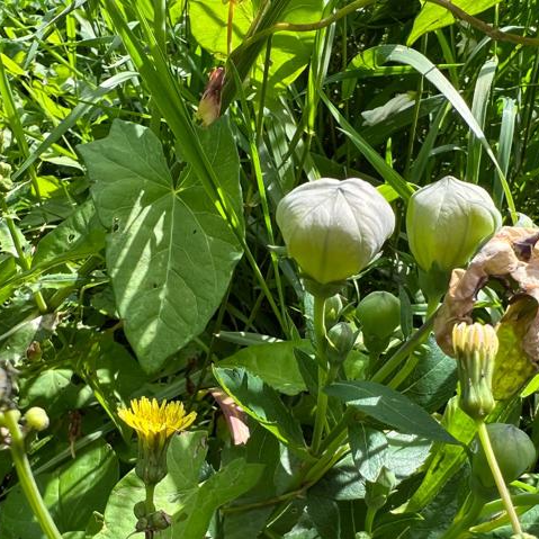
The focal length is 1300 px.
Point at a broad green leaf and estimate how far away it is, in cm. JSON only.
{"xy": [160, 237], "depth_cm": 55.9}
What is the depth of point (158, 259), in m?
0.55
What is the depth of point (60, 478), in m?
0.55
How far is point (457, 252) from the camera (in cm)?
45.1
